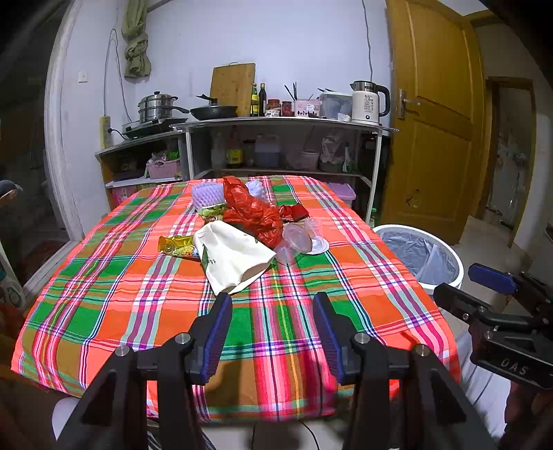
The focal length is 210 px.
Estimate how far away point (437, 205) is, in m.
1.12
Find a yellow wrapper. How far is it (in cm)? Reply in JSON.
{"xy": [176, 246], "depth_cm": 28.7}
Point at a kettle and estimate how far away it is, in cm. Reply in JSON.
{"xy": [368, 102], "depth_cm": 79.2}
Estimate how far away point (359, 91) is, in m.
0.79
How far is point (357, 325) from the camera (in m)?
0.19
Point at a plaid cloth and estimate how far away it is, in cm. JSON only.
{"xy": [104, 277], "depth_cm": 23.4}
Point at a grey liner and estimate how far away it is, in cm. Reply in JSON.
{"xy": [418, 256], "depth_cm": 47.2}
